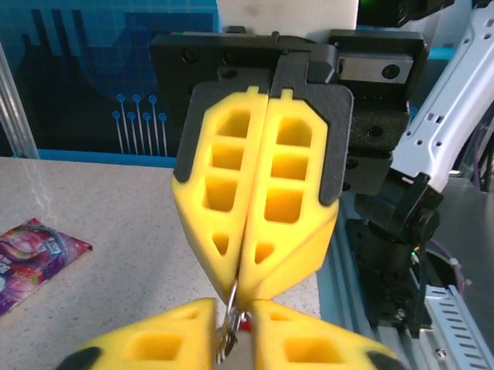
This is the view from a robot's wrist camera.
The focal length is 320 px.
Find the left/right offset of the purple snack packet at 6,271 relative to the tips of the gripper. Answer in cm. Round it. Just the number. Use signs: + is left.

+29

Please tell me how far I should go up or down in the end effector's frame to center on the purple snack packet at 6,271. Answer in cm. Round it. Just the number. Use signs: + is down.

+19

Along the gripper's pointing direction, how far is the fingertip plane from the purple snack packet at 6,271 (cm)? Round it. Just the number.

25

